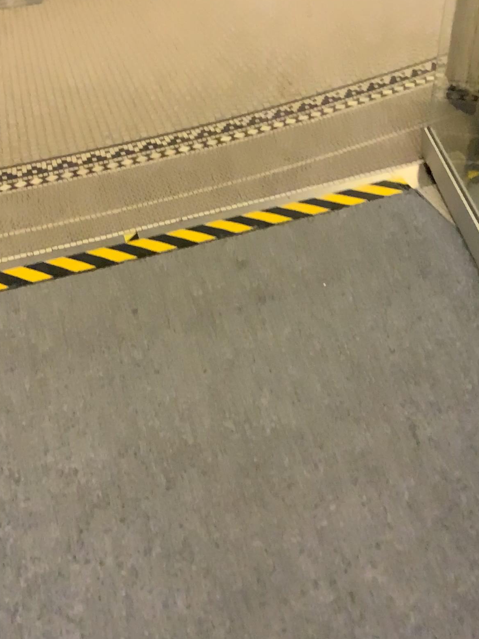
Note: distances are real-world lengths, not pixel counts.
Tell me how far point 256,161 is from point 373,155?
471 mm

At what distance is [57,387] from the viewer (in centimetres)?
178

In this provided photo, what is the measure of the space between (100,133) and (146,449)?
179cm

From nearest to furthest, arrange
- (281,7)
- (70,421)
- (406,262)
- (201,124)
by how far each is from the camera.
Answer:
(70,421), (406,262), (201,124), (281,7)

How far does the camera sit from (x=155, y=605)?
133cm

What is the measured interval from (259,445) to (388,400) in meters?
0.36

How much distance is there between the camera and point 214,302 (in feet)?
6.59

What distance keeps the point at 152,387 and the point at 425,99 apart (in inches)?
80.0

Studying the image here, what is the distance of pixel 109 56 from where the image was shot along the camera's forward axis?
3.62 metres

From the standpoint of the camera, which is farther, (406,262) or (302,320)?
(406,262)

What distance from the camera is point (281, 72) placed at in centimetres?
332

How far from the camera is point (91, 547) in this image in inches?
56.2

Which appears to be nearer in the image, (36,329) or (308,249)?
(36,329)

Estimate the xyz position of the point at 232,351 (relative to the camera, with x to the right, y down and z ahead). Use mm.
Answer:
(-21, 90, 1847)

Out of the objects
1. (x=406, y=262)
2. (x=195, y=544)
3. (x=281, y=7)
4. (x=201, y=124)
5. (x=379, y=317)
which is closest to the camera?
(x=195, y=544)

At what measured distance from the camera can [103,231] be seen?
233 cm

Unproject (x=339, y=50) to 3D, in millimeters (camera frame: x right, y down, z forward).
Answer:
(546, -1466, 3500)

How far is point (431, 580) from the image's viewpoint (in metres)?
1.33

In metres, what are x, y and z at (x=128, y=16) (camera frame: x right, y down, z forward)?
(-0.73, -1.98, 4.16)

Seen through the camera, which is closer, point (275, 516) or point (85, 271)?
point (275, 516)

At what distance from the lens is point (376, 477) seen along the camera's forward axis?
4.97ft

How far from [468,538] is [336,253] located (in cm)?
102

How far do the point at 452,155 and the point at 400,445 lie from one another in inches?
57.4
